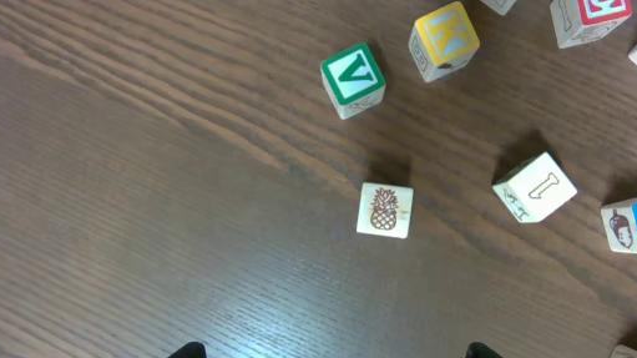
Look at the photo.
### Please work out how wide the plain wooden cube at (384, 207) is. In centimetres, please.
Approximately 3.0 centimetres.

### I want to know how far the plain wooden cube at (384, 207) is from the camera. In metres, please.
Approximately 0.237 metres.

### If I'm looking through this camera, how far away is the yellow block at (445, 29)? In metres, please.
Approximately 0.236 metres.

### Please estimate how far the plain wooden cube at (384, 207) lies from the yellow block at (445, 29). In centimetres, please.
Approximately 11.1 centimetres.

